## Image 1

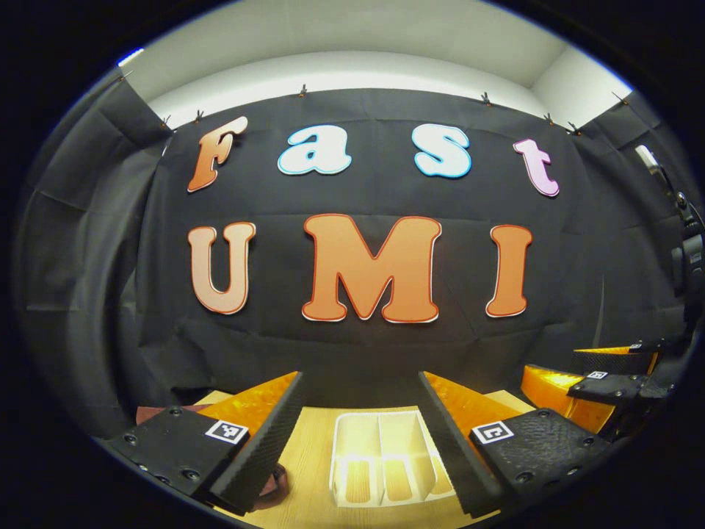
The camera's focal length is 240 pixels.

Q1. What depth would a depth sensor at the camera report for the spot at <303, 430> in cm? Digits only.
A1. 53

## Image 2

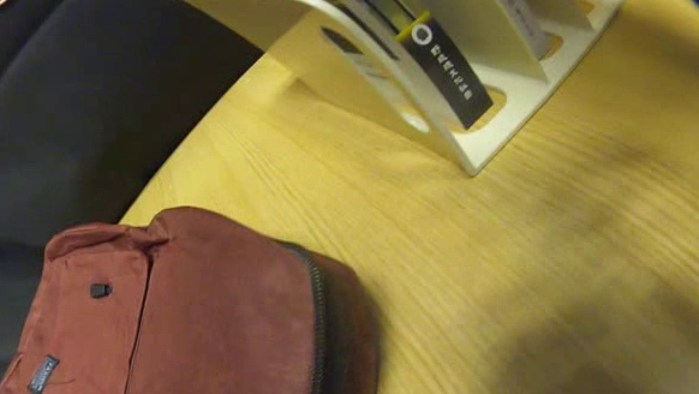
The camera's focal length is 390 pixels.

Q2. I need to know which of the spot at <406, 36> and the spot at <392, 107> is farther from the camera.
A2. spot at <392, 107>

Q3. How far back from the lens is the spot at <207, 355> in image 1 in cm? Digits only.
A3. 63

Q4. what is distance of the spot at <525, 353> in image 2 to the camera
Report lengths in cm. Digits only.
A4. 15

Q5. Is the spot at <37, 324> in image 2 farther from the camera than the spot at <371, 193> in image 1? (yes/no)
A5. no

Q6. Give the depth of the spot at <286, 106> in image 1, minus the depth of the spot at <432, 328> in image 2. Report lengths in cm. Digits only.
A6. 44

